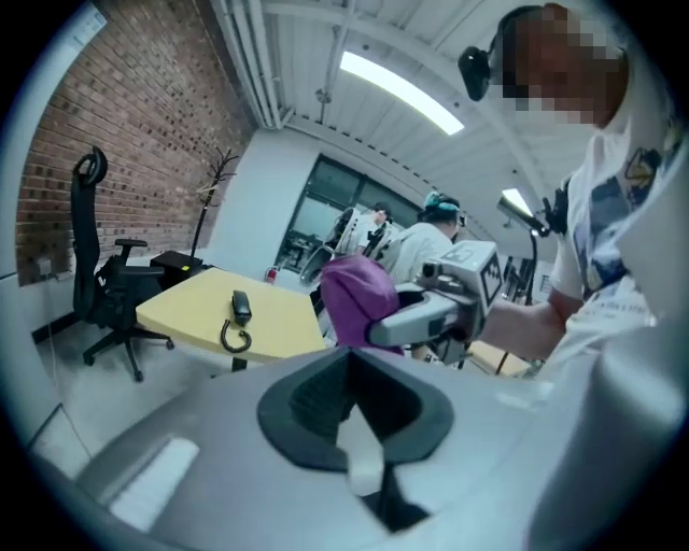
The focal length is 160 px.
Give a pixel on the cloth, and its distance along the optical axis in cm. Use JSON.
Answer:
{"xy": [361, 297], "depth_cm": 14.4}

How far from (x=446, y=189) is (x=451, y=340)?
3.17 metres

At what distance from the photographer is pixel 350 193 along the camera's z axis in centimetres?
278.9

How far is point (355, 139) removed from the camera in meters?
2.17

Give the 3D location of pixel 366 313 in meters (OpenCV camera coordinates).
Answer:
(0.019, 0.041, 0.145)

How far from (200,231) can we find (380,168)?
2.90 meters

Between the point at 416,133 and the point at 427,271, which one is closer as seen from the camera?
the point at 427,271

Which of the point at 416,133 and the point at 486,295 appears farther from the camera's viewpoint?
the point at 416,133

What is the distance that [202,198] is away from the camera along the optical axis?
1.52 meters

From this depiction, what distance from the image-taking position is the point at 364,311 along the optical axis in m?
0.15

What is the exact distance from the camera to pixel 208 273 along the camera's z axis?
2.187 feet

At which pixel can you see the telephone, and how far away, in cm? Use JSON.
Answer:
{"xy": [242, 306], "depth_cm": 45.2}

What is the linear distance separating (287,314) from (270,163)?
255.6cm

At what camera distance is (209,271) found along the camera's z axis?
0.69 metres

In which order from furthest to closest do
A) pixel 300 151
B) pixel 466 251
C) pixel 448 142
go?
pixel 300 151 → pixel 448 142 → pixel 466 251

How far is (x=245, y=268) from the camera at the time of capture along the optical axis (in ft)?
7.77

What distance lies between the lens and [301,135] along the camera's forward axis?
2138mm

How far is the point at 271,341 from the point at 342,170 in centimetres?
299.9

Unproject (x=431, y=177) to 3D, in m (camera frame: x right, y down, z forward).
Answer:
(1.416, -1.546, 2.308)
